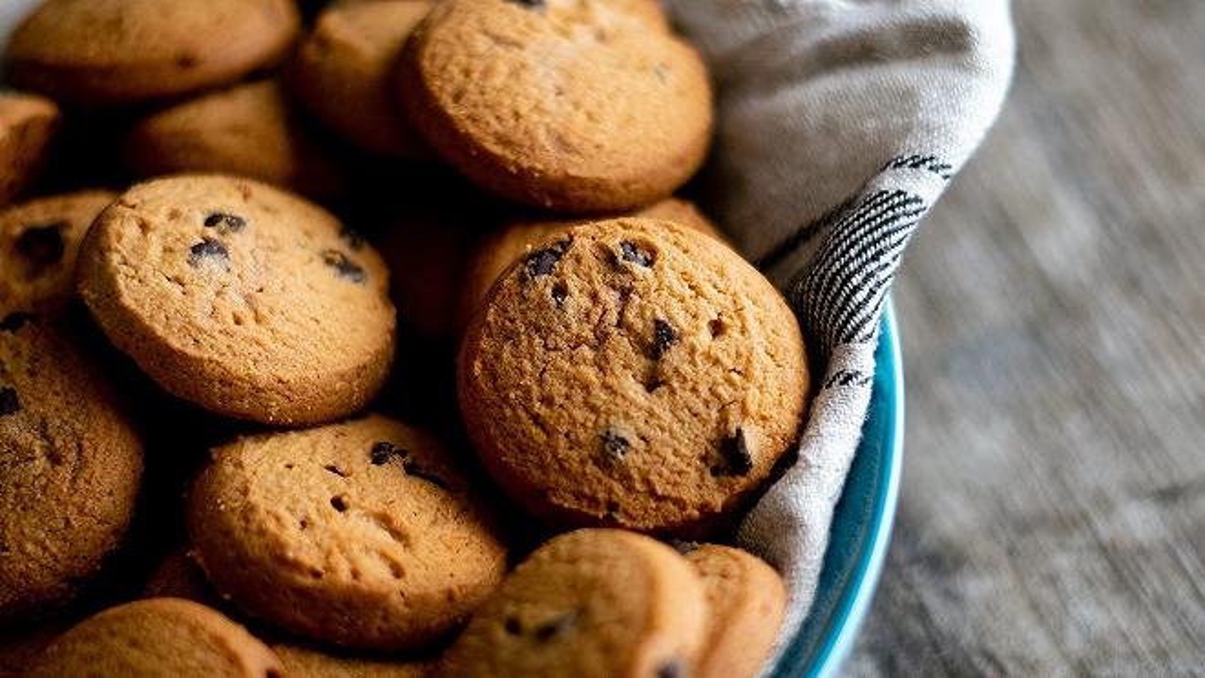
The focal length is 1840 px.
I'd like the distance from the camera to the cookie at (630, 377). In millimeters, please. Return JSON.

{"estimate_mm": 301}

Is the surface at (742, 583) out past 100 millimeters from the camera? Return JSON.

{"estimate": true}

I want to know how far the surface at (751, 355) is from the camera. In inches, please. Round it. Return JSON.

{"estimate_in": 12}

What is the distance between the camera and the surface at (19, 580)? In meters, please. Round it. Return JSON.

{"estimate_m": 0.30}

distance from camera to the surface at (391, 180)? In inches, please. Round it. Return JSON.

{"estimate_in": 14}

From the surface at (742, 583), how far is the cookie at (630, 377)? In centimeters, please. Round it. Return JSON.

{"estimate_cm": 4}

